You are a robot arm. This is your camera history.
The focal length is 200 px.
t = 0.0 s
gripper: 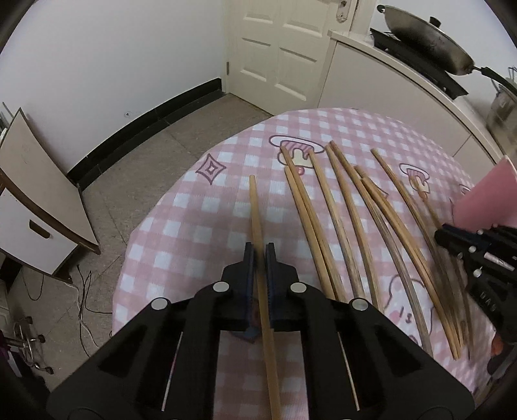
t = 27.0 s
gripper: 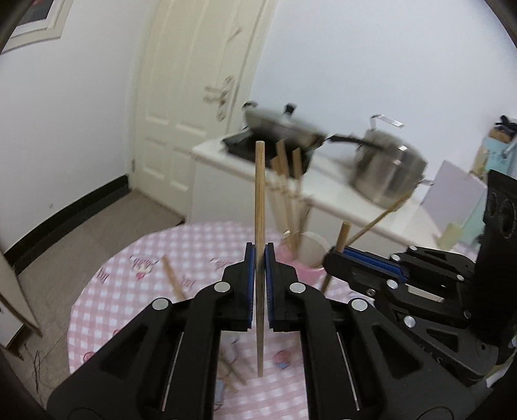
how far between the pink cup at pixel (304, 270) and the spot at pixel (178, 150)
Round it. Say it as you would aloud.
Forty-seven inches.
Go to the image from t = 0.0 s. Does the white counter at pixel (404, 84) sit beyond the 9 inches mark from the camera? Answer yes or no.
Yes.
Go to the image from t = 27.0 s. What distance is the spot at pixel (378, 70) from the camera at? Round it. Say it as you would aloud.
Twenty-six inches.
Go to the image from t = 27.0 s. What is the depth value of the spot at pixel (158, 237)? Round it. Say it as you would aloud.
Fourteen inches.
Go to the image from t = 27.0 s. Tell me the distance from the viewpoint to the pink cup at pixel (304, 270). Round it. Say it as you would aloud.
Ten inches.
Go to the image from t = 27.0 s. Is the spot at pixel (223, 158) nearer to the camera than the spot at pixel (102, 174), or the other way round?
The spot at pixel (223, 158).
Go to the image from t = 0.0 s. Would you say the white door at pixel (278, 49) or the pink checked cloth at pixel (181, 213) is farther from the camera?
The white door.
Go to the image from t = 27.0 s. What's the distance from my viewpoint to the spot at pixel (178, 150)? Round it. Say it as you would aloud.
Forty-eight inches.
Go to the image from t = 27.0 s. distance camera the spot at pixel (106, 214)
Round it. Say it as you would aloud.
Forty-seven inches.
